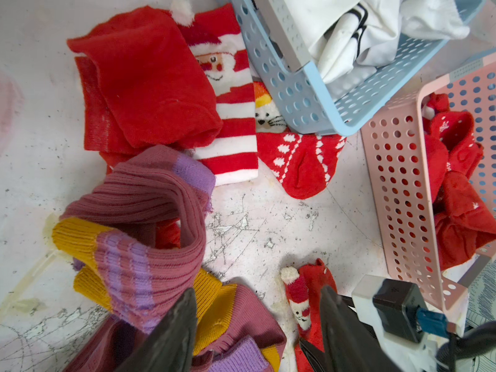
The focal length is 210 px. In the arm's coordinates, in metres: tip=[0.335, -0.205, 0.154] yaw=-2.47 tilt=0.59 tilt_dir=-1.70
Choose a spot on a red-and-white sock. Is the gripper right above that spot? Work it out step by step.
Red-and-white sock: at (210, 30)
Where the gripper would land: (201, 223)
Error right in the image ≈ 0.008 m
Error up in the image ≈ 0.172 m
Image right, in the arm's axes = (cos(yaw), sin(yaw)) = (cos(-2.47), sin(-2.47)) = (-0.783, -0.622)
Image up, in the arm's axes = (-sin(yaw), cos(yaw)) = (0.622, -0.783)
Move = error right × image right + error up × image up = 0.008 × (-0.783, -0.622) + 0.172 × (0.622, -0.783) = (0.101, -0.140) m
Goal = tip + move = (0.335, -0.205) + (0.101, -0.140) = (0.436, -0.345) m
Length of the move = √(0.101² + (-0.140)²) = 0.173 m
Lined up (within 0.02 m)? 0.173 ≥ 0.02, so no
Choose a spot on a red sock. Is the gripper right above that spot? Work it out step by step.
Red sock: at (300, 157)
Where the gripper would land: (201, 223)
Error right in the image ≈ 0.109 m
Error up in the image ≈ 0.065 m
Image right, in the arm's axes = (cos(yaw), sin(yaw)) = (cos(-2.47), sin(-2.47)) = (-0.783, -0.622)
Image up, in the arm's axes = (-sin(yaw), cos(yaw)) = (0.622, -0.783)
Move = error right × image right + error up × image up = 0.109 × (-0.783, -0.622) + 0.065 × (0.622, -0.783) = (-0.045, -0.119) m
Goal = tip + move = (0.335, -0.205) + (-0.045, -0.119) = (0.290, -0.324) m
Length of the move = √((-0.045)² + (-0.119)²) = 0.127 m
Lined up (within 0.02 m)? 0.127 ≥ 0.02, so no
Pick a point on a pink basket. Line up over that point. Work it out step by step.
Pink basket: at (476, 90)
Where the gripper would land: (201, 223)
Error right in the image ≈ 0.406 m
Error up in the image ≈ 0.161 m
Image right, in the arm's axes = (cos(yaw), sin(yaw)) = (cos(-2.47), sin(-2.47)) = (-0.783, -0.622)
Image up, in the arm's axes = (-sin(yaw), cos(yaw)) = (0.622, -0.783)
Move = error right × image right + error up × image up = 0.406 × (-0.783, -0.622) + 0.161 × (0.622, -0.783) = (-0.218, -0.379) m
Goal = tip + move = (0.335, -0.205) + (-0.218, -0.379) = (0.117, -0.584) m
Length of the move = √((-0.218)² + (-0.379)²) = 0.437 m
Lined up already (within 0.02 m)? 0.437 ≥ 0.02, so no
